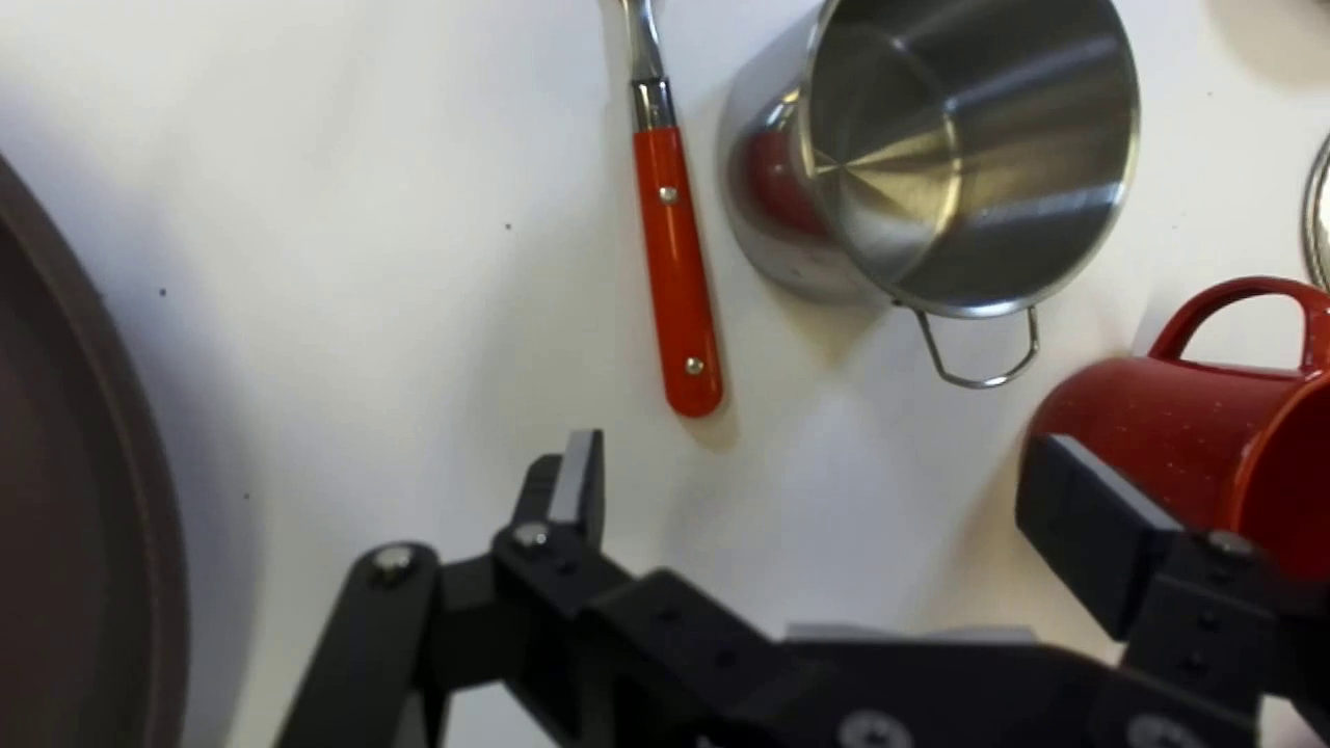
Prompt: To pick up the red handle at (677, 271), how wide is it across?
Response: 1.6 cm

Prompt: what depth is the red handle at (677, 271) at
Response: 22.4 cm

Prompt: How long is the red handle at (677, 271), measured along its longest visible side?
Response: 8.6 cm

